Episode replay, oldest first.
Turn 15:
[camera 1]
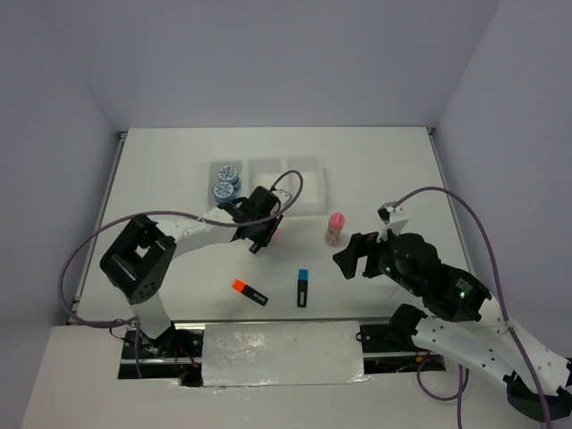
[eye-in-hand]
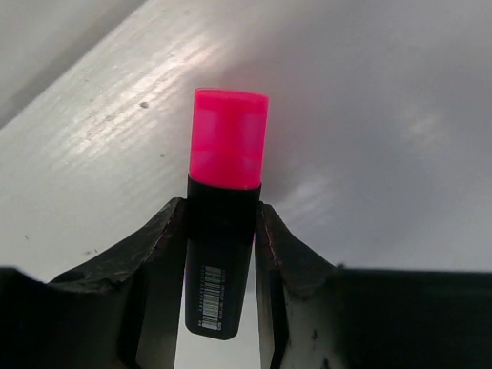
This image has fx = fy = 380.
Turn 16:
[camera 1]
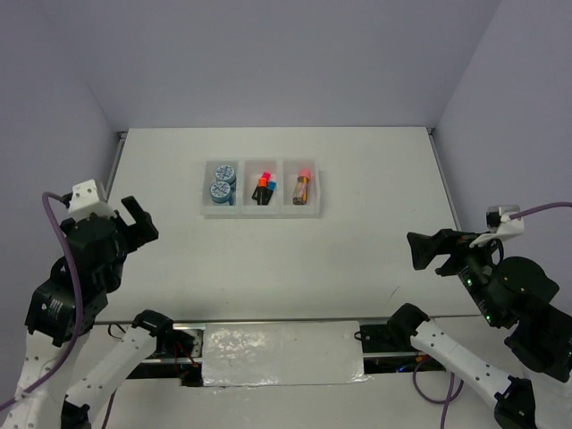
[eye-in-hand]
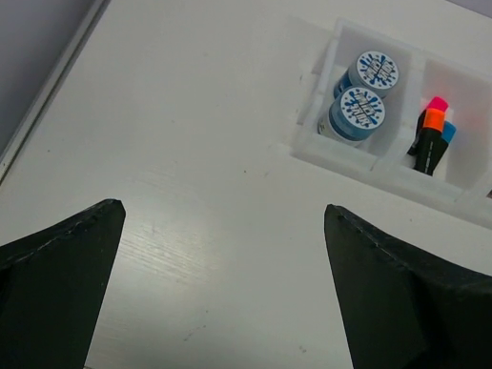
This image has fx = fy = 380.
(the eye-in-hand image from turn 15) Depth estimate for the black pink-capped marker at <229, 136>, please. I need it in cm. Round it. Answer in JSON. {"value_cm": 13}
